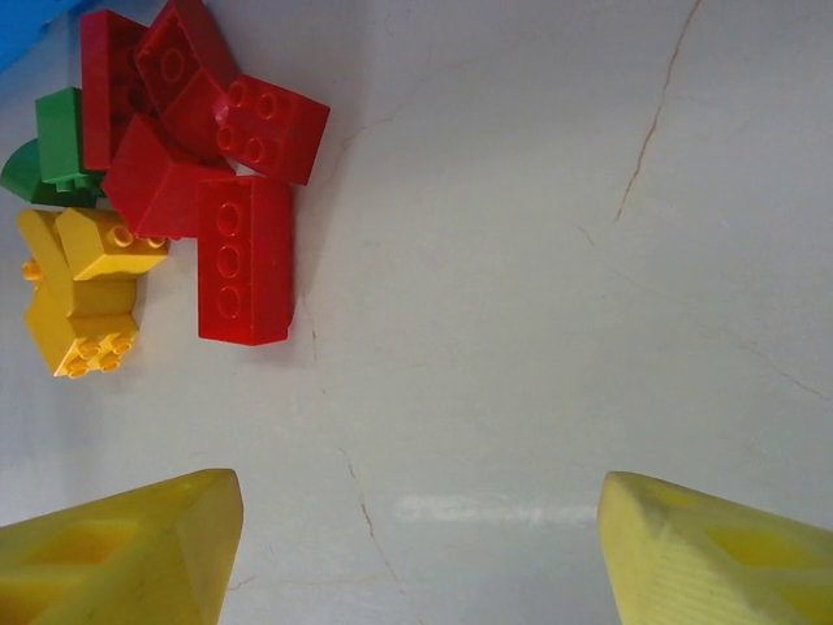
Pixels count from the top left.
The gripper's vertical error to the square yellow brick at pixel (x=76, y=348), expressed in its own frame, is 5.1 centimetres down.
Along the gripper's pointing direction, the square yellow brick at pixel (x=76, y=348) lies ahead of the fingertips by 13.7 centimetres.
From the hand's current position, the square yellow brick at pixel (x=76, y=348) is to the left.
